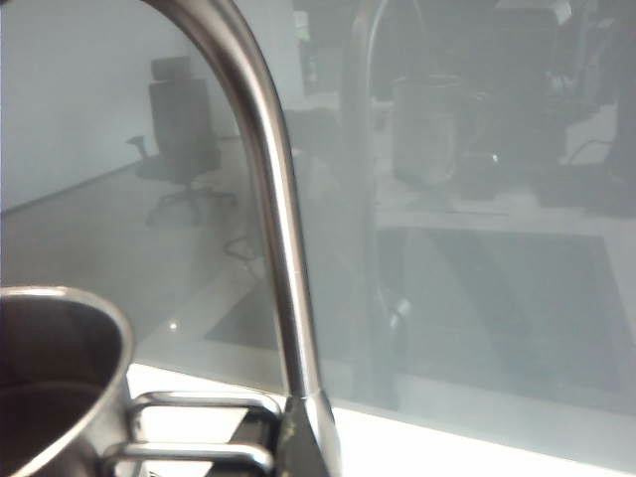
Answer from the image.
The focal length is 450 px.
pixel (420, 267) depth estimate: 30.9 centimeters
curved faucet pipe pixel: (269, 199)
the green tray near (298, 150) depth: green tray not found
